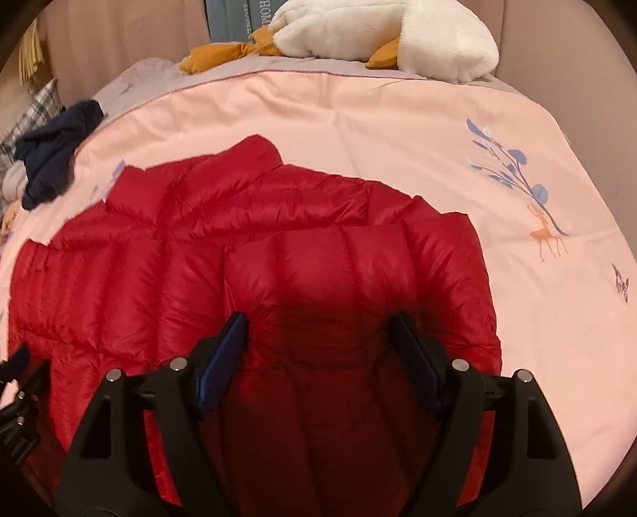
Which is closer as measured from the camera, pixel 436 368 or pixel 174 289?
pixel 436 368

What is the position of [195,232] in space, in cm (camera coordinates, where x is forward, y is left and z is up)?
(15.1, 8.4, 1.3)

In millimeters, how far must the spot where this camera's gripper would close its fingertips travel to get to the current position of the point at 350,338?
30

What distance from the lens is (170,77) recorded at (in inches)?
18.49

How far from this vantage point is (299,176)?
0.173 metres

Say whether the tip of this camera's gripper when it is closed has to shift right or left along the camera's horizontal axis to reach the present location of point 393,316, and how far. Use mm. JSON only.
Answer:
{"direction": "right", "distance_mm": 33}

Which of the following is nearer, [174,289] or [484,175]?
[174,289]

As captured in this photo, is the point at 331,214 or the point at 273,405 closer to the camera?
the point at 273,405

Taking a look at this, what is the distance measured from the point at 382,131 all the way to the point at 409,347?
0.263 meters

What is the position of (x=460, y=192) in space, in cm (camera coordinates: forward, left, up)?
(20.2, -13.4, 5.7)

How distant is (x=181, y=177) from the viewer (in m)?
0.193

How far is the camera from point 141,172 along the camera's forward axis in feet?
0.631

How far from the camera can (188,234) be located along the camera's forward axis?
150mm

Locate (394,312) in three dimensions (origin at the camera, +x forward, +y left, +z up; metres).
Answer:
(0.108, -0.035, -0.028)

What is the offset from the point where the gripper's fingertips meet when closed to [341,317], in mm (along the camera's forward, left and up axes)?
(-23, -9, 8)

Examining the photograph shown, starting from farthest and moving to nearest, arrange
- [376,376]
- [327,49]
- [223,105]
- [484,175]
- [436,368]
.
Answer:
[327,49] → [223,105] → [484,175] → [376,376] → [436,368]

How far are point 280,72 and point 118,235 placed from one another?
292 millimetres

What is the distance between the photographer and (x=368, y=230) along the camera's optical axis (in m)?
0.129

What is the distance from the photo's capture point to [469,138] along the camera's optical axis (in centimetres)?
27.5

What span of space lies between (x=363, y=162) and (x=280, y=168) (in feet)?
0.305

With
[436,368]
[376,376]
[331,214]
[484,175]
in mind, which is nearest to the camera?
[436,368]

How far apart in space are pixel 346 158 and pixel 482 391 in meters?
0.230

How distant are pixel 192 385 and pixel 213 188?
14.9 cm

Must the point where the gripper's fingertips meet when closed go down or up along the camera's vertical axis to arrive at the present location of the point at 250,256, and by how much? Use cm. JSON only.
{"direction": "up", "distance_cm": 3.4}

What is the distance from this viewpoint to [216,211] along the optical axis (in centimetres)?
15.8

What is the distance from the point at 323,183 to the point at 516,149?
34.9 cm

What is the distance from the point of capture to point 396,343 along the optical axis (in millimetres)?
97
